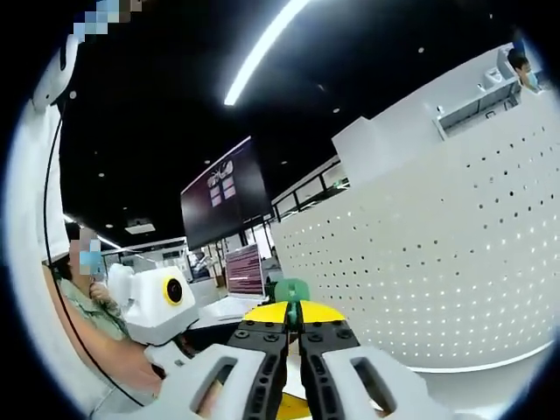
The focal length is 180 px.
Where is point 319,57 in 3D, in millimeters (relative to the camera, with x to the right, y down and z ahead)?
(343, -1879, 1586)

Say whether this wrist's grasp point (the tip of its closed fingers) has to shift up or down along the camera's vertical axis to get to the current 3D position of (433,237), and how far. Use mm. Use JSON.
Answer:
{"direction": "up", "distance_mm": 26}

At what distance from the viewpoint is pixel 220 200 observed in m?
0.772

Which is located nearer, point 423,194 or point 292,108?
point 423,194

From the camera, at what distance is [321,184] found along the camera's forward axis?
165.87 inches

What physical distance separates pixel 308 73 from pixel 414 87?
1.659m

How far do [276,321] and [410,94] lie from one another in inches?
122.61

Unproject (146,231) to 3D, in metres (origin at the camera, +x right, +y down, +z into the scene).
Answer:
(-4.223, 0.476, 4.197)

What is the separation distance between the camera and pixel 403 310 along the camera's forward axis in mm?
230

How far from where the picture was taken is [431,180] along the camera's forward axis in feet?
0.606

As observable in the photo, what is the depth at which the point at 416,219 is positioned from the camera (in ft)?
0.688

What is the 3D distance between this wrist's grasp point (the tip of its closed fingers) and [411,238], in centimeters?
18.4

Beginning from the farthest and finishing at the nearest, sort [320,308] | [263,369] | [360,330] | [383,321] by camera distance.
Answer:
[360,330] → [383,321] → [320,308] → [263,369]

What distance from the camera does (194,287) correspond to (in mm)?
3446

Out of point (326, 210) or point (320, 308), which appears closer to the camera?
point (320, 308)

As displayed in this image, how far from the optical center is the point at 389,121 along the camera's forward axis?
2256mm

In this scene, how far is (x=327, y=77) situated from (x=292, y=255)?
245.9 cm

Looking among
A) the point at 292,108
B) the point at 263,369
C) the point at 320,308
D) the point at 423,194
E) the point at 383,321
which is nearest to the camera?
the point at 263,369

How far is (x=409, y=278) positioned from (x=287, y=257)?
12.15 inches

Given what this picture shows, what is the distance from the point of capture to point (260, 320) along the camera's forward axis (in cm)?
7.7

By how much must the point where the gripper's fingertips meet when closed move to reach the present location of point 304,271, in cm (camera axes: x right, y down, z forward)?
(2.2, 7.7, 29.2)

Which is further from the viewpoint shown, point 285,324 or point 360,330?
point 360,330

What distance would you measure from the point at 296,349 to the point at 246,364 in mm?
526

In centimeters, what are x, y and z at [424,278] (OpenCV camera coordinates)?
(19.2, 9.1, 20.3)

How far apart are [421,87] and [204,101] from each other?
3063 millimetres

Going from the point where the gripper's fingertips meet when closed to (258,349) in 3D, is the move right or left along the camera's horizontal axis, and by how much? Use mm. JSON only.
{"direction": "left", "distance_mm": 23}

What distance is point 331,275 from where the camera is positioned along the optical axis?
1.161ft
